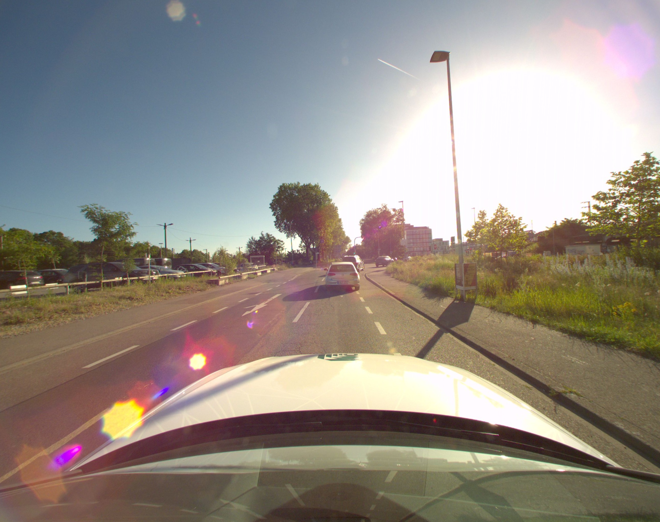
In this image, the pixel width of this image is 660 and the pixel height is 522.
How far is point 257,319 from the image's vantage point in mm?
6617

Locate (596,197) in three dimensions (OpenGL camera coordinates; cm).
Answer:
(1287, 301, -1214)

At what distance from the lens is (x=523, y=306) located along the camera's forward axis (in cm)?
629

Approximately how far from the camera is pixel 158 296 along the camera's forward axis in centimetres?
1191

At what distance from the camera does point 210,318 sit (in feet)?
23.7

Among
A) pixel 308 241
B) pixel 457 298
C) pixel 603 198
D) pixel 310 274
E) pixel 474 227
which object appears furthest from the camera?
pixel 308 241

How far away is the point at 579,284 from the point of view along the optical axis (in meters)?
7.38

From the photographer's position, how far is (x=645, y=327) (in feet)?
14.4

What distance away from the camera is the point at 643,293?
6.24m

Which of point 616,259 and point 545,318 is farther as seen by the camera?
point 616,259

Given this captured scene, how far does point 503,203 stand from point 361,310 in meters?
20.6

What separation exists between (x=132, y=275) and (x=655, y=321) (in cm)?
2063

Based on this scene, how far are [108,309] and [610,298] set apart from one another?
587 inches

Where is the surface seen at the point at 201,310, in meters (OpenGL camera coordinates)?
(-4.78, -1.79, -8.86)

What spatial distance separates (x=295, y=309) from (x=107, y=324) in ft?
17.6

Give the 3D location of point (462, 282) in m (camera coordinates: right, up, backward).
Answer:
(4.31, -0.74, -8.32)

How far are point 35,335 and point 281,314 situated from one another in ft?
19.5

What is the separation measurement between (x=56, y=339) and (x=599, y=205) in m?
20.1

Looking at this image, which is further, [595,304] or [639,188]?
[639,188]

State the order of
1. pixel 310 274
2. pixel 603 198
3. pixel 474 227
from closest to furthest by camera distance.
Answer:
pixel 603 198 < pixel 310 274 < pixel 474 227

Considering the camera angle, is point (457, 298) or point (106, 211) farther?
point (106, 211)

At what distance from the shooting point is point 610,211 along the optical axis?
39.4 feet

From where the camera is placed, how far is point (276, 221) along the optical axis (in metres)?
75.7
